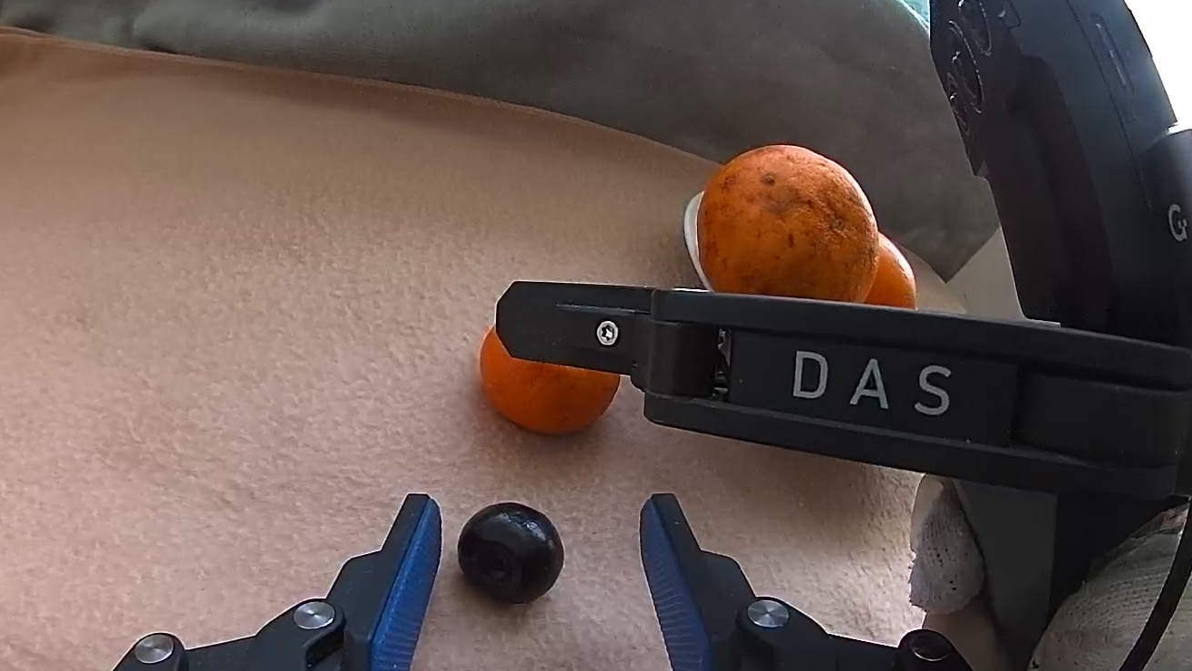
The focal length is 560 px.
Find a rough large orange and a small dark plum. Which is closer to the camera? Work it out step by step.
Rough large orange: pixel (786, 221), depth ≈ 16.6 cm
Small dark plum: pixel (508, 549), depth ≈ 11.9 cm
Compare the depths: 11.9 < 16.6
Answer: small dark plum
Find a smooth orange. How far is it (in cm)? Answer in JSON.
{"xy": [892, 287], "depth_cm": 21.4}
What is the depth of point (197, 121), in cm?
20.0
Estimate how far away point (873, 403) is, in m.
0.058
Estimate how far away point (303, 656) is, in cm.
6.6
